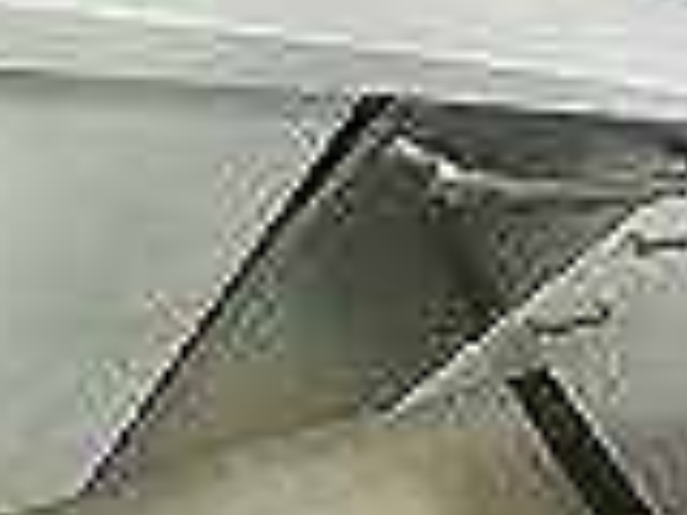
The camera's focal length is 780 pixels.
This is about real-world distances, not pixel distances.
> Can you measure point (322, 416) to point (614, 218)?
1.8 feet
> Can you measure point (347, 407) to point (304, 442)?
0.5 feet
> Can you measure point (588, 261) to point (442, 450)?
1.8 feet
